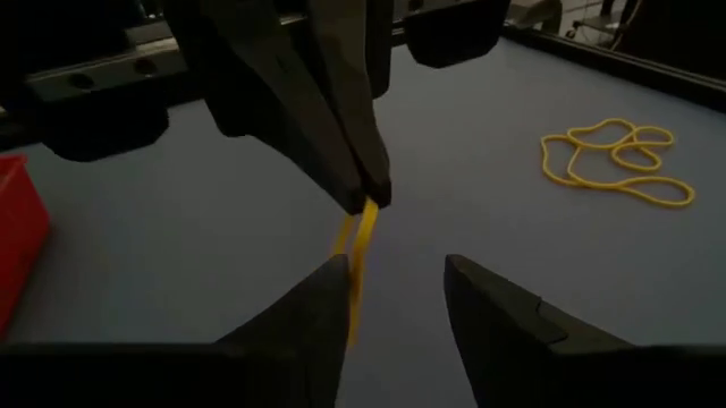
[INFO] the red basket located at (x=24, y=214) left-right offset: 0.26 m left
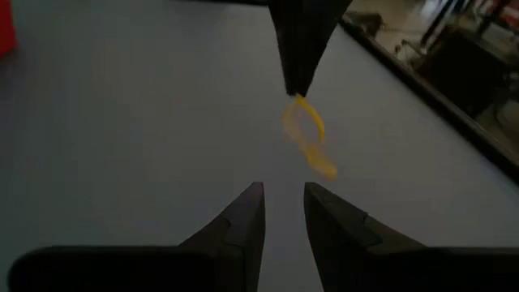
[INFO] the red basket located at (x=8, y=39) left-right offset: 0.30 m left
